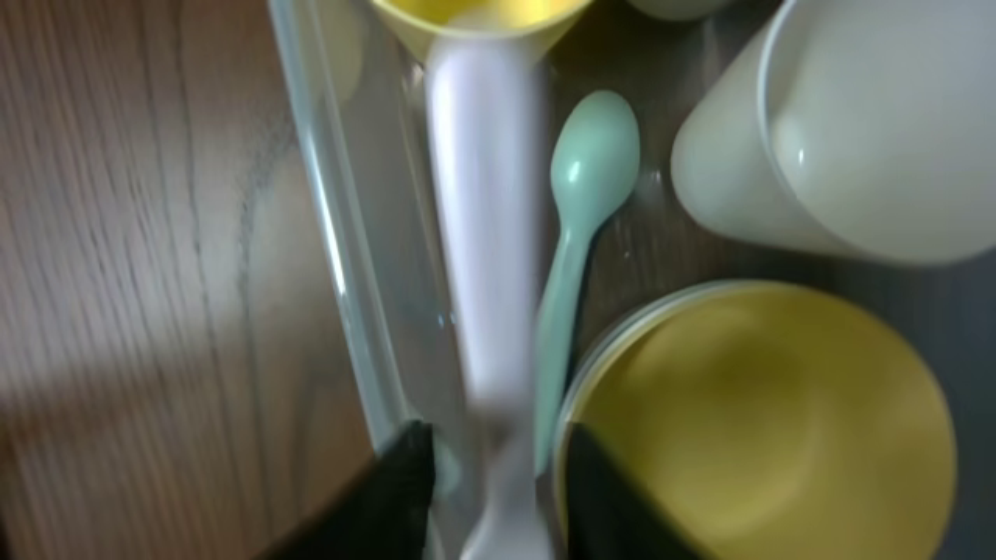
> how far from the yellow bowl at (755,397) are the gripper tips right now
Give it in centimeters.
14.4 centimetres.
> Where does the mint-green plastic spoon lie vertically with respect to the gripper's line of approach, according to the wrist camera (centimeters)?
Up by 3.5 centimetres.
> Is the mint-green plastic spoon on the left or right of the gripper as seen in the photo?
Right.
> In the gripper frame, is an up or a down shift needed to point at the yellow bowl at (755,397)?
Down.
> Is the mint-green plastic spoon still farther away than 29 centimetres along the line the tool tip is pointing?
No.
